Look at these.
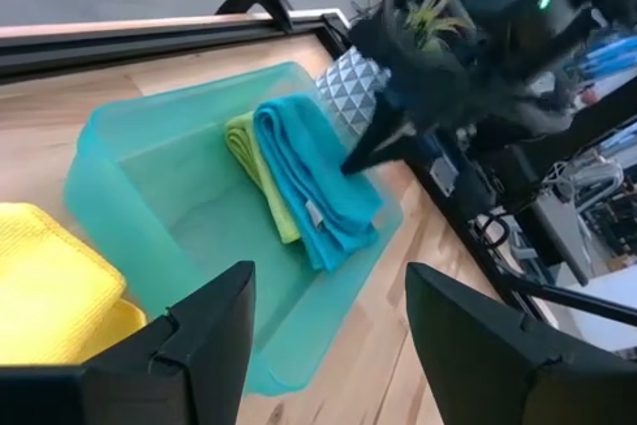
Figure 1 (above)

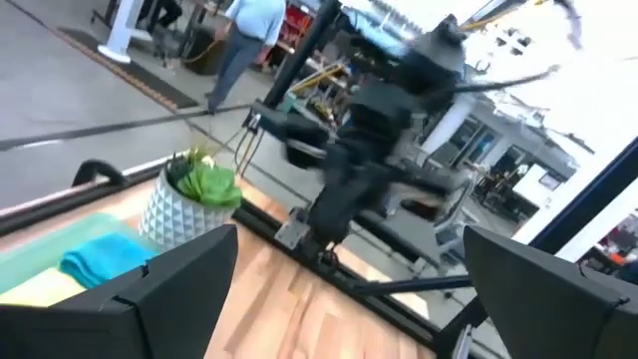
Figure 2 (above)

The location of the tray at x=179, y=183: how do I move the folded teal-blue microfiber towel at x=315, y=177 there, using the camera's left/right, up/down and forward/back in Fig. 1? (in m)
Left by 0.105m, down by 0.007m, back by 0.046m
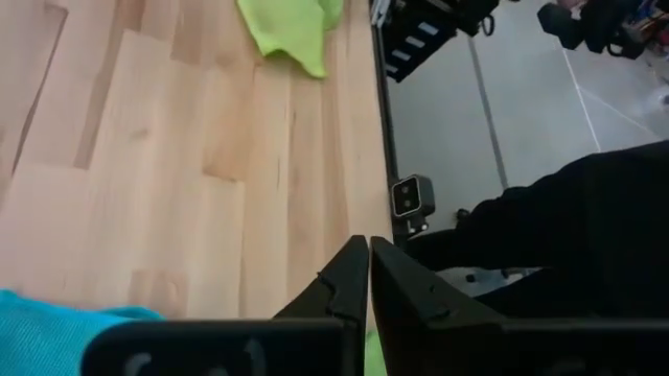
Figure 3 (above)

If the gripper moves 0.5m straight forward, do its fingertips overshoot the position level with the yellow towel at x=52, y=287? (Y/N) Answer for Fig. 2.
Y
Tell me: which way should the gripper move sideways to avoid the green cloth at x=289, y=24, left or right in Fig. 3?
Right
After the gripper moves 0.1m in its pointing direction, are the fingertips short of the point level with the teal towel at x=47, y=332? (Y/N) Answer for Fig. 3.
N
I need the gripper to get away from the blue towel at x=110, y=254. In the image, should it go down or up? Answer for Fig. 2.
Up
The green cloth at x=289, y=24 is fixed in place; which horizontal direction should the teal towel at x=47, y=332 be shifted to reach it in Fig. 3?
Right
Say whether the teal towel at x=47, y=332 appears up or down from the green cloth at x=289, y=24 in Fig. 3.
Down
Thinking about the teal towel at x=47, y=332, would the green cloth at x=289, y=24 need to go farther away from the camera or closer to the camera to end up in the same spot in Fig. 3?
Closer
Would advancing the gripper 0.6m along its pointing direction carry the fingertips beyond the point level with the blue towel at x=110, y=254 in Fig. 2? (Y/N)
Y
